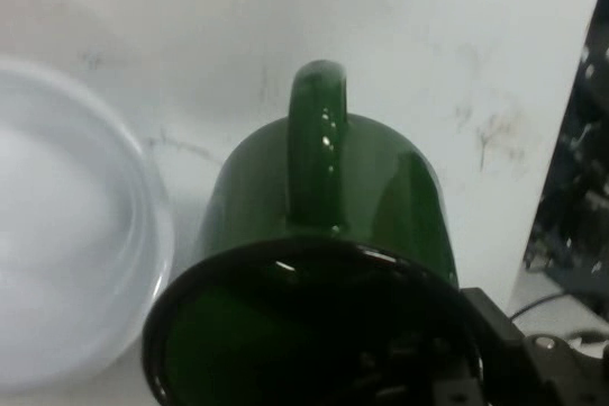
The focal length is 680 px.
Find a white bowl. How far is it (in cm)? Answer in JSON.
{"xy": [65, 252], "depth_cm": 35.4}
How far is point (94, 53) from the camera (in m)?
0.340
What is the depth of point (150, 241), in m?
0.320
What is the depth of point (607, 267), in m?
0.832
